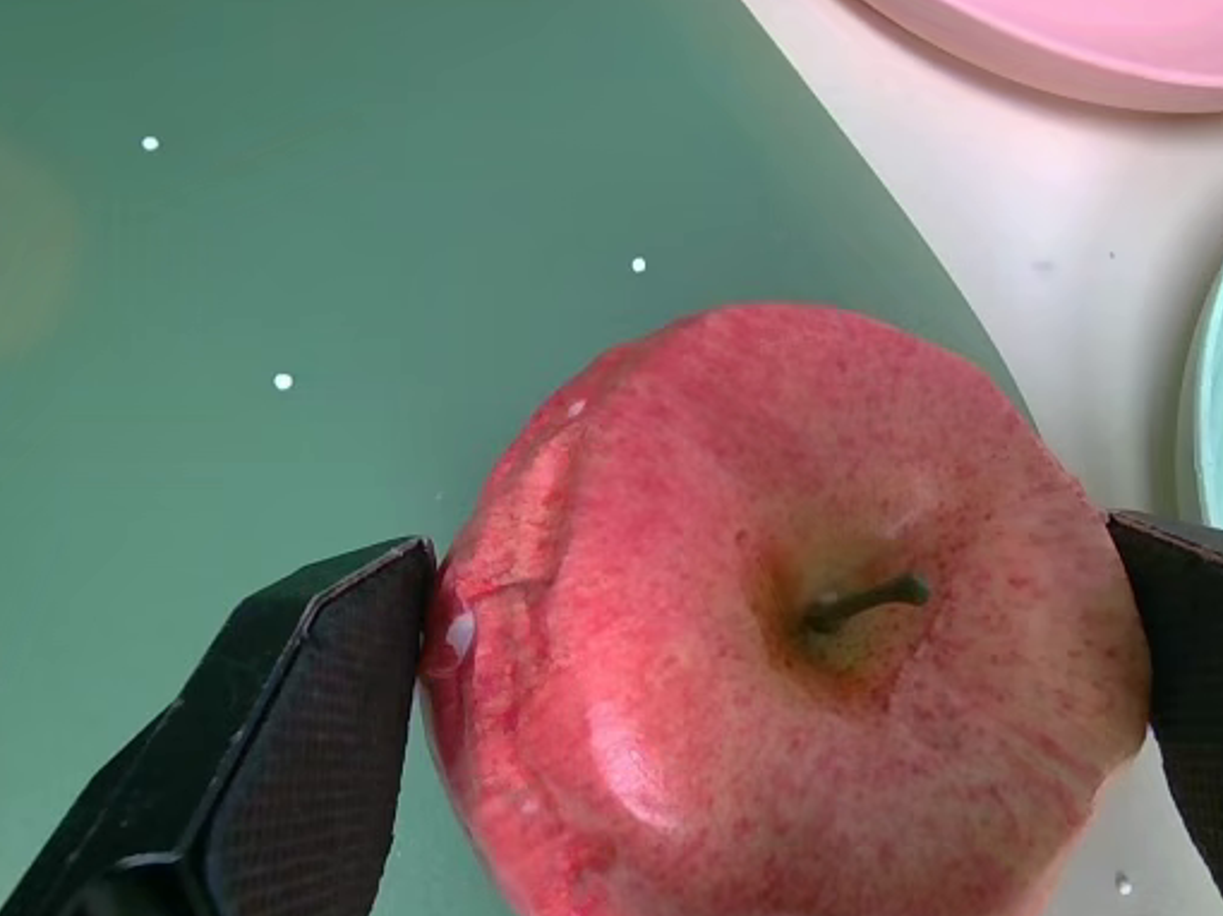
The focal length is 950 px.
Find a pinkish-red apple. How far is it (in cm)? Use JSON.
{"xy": [792, 672], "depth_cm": 8.1}
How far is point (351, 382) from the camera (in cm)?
15.9
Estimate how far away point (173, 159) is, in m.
0.167
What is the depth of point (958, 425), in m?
0.095
